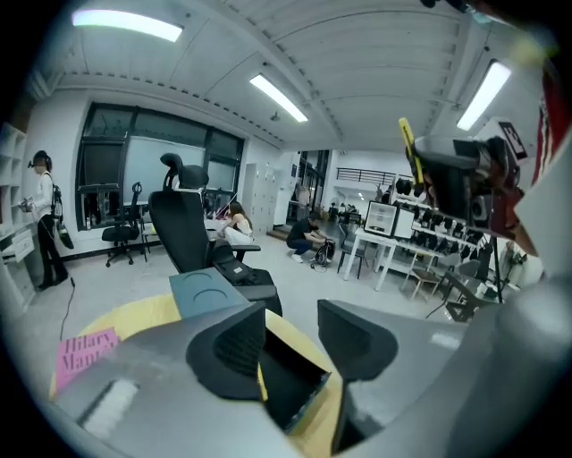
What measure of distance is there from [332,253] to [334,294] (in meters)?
0.785

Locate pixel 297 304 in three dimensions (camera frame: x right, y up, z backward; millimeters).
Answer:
(83, -760, -1316)

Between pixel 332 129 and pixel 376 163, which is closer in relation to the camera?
pixel 332 129

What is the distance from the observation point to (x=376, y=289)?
5.341ft

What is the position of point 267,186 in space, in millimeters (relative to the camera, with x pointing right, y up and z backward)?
(-544, 1159, -3263)

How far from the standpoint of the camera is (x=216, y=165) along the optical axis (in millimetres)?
2782

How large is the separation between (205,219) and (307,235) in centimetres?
237.7

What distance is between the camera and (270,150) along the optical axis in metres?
3.479

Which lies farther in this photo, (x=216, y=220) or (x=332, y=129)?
(x=216, y=220)

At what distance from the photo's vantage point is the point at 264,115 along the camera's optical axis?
7.732ft

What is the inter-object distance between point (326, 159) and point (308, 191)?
1403mm

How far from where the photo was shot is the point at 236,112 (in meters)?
2.205

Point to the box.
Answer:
[290,377]

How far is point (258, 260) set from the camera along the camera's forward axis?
215.2 centimetres

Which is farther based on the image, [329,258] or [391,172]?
[391,172]

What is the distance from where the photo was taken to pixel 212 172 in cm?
273.8

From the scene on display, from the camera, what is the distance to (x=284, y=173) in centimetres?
411.8

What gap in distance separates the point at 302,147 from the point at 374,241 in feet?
10.235
